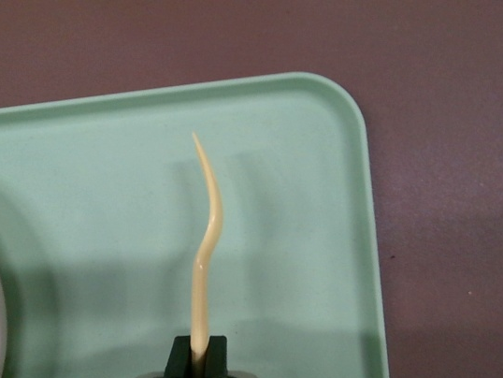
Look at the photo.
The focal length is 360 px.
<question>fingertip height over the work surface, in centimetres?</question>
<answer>approx. 2.5 cm</answer>
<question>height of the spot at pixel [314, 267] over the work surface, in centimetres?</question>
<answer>approx. 0.0 cm</answer>
